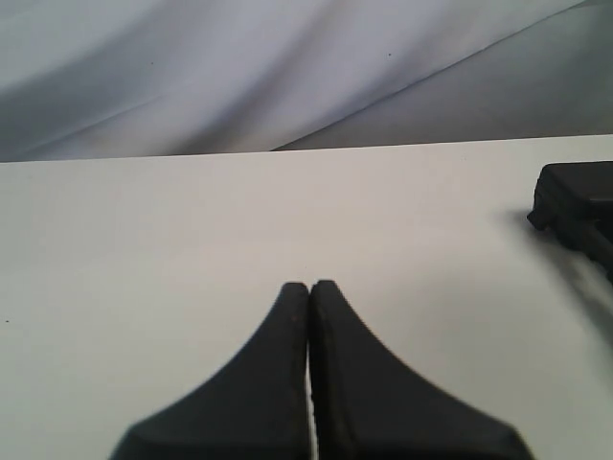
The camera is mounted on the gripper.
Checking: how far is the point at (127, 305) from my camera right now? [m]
Around 0.415 m.
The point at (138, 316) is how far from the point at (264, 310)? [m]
Around 0.107 m.
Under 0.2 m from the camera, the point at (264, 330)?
Yes.
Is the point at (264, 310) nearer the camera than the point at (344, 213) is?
Yes.
